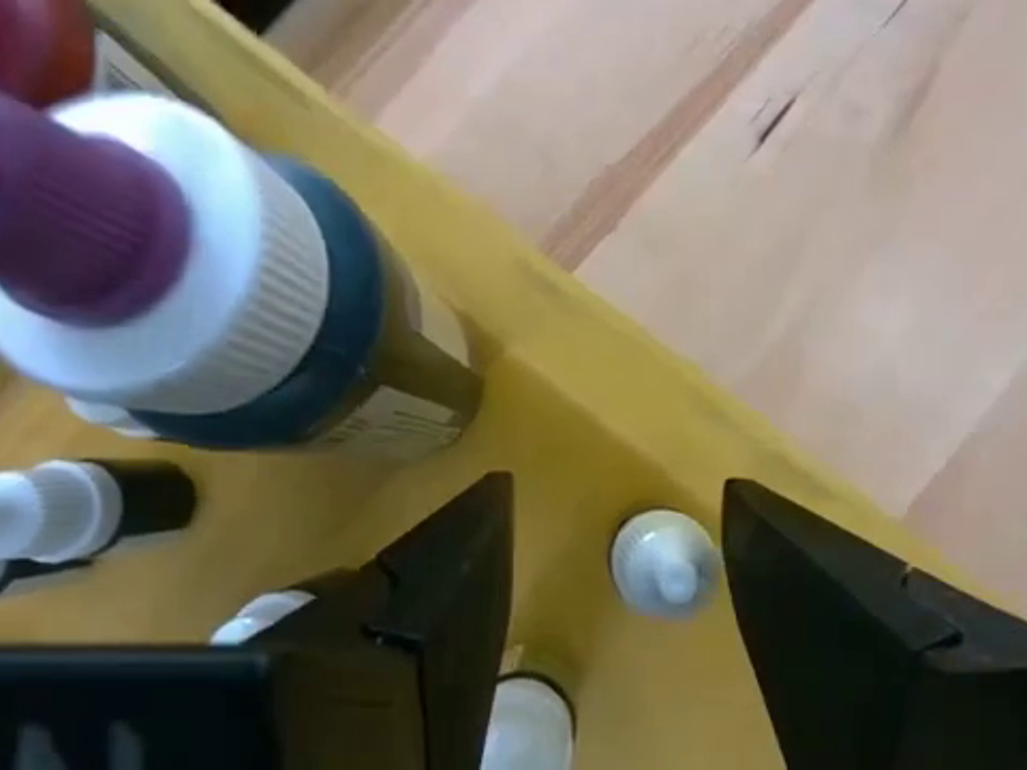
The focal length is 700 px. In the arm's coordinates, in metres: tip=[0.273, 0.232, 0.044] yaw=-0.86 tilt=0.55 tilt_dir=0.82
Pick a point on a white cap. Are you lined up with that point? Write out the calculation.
White cap: pixel (39, 514)
Going straight down, the gripper lands at: (630, 517)
Offset right in the image ≈ -0.098 m
Offset up in the image ≈ -0.002 m
Image right, in the arm's axes = (cos(yaw), sin(yaw)) = (cos(-0.86), sin(-0.86)) = (0.652, -0.758)
Image up, in the arm's axes = (-sin(yaw), cos(yaw)) = (0.758, 0.652)
Move = offset right · image right + offset up · image up = -0.098 · (0.652, -0.758) + (-0.002) · (0.758, 0.652) = (-0.065, 0.073) m
Goal = tip + move = (0.273, 0.232) + (-0.065, 0.073) = (0.208, 0.305) m
Distance to move = √((-0.065)² + 0.073²) = 0.098 m
Lined up (within 0.02 m)? 0.098 ≥ 0.02, so no
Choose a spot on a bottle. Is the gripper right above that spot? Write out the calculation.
Bottle: pixel (191, 289)
Going straight down, the gripper lands at: (630, 517)
Offset right in the image ≈ -0.036 m
Offset up in the image ≈ 0.015 m
Image right, in the arm's axes = (cos(yaw), sin(yaw)) = (cos(-0.86), sin(-0.86)) = (0.652, -0.758)
Image up, in the arm's axes = (-sin(yaw), cos(yaw)) = (0.758, 0.652)
Move = offset right · image right + offset up · image up = -0.036 · (0.652, -0.758) + 0.015 · (0.758, 0.652) = (-0.012, 0.037) m
Goal = tip + move = (0.273, 0.232) + (-0.012, 0.037) = (0.261, 0.269) m
Distance to move = √((-0.012)² + 0.037²) = 0.039 m
Lined up (within 0.02 m)? 0.039 ≥ 0.02, so no
